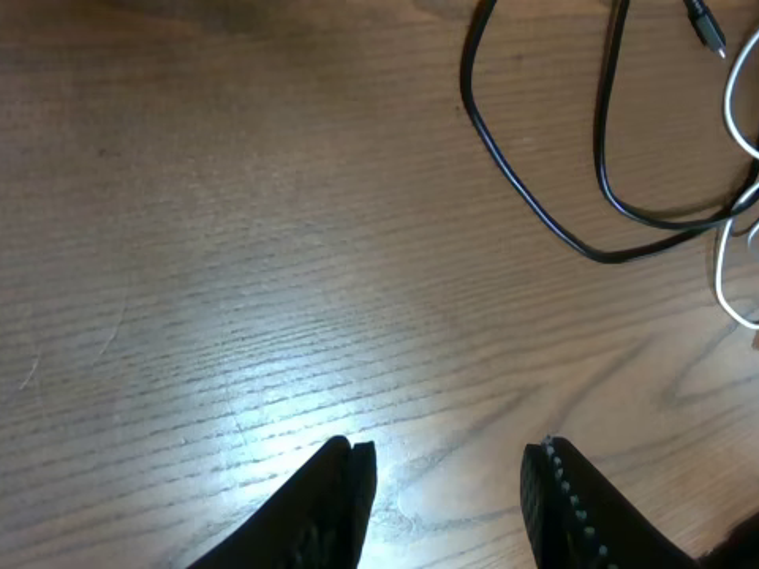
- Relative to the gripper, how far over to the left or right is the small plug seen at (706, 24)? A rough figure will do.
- Right 13cm.
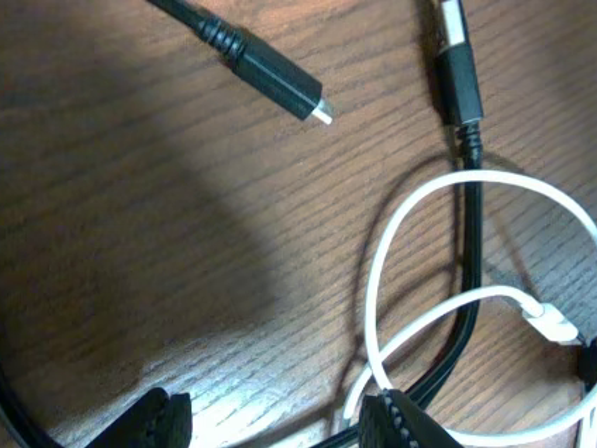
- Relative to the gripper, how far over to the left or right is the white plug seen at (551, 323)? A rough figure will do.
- Right 10cm.
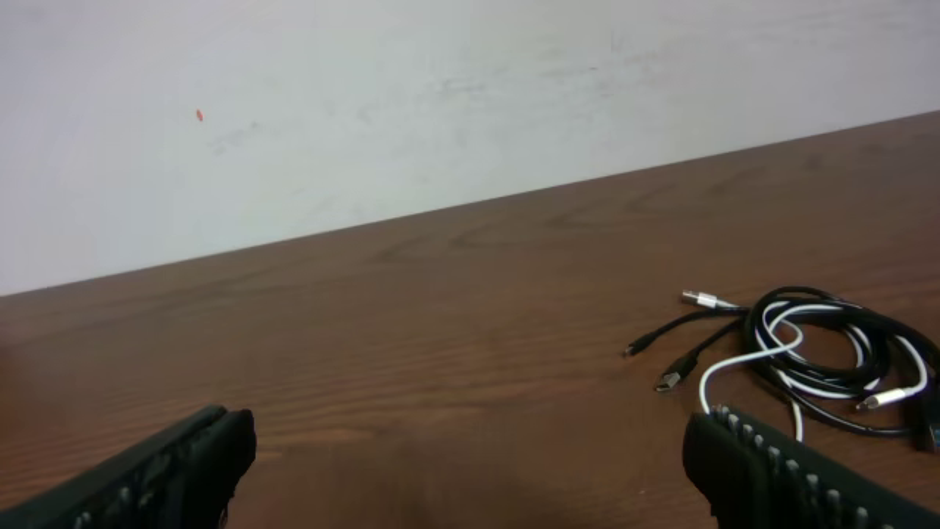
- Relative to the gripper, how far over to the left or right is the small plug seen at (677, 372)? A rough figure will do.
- Right 14cm.
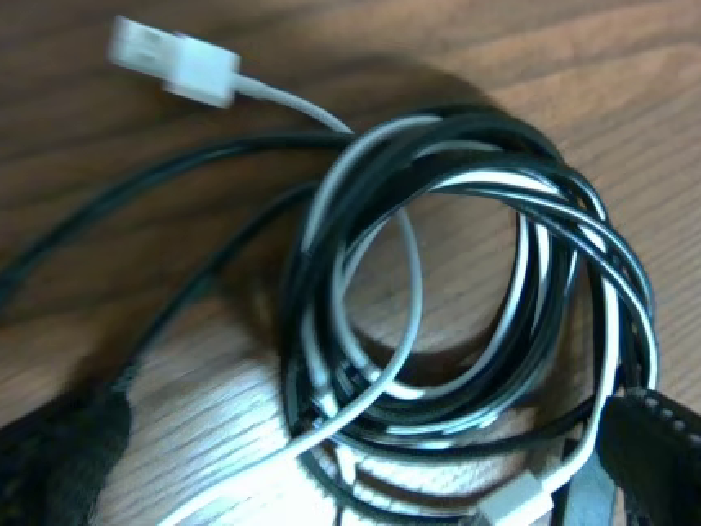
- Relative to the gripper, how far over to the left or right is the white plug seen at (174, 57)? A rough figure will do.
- Left 4cm.
